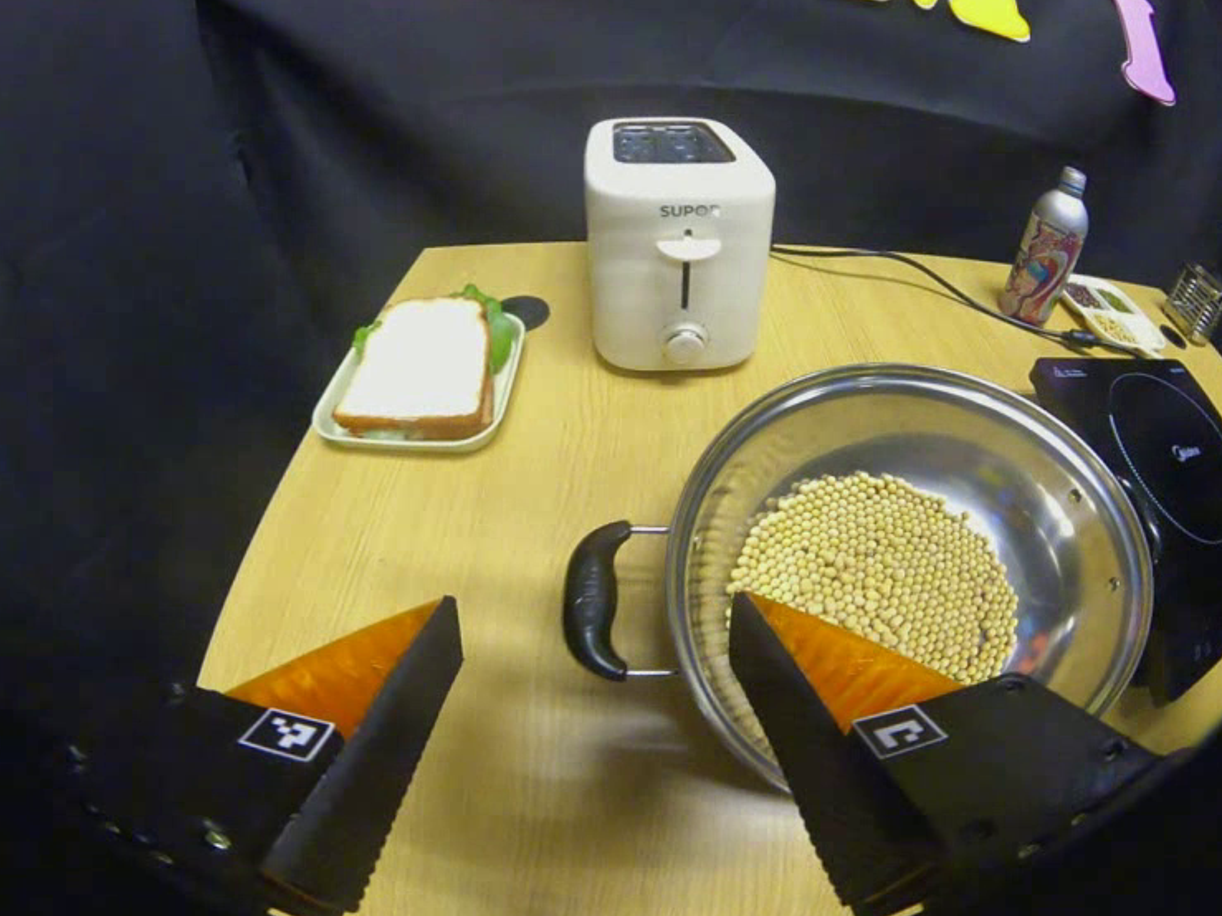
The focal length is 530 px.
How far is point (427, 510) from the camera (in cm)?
27.8
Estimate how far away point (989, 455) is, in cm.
25.2
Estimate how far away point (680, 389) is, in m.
0.356
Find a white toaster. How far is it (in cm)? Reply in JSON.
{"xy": [678, 182], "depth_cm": 28.6}
